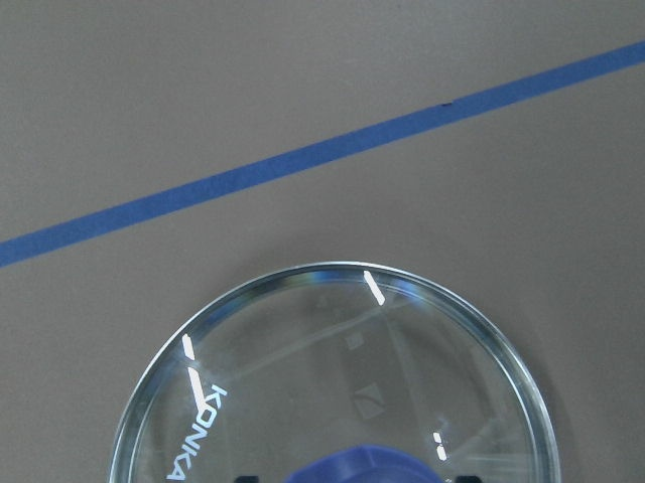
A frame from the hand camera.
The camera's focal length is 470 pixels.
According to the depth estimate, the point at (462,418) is 20.0 cm from the camera.
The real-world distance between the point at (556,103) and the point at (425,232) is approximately 8.9 cm.
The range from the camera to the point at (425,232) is 21.0 cm.
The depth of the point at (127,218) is 20.1 cm.
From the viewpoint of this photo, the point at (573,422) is 20.6 cm away.
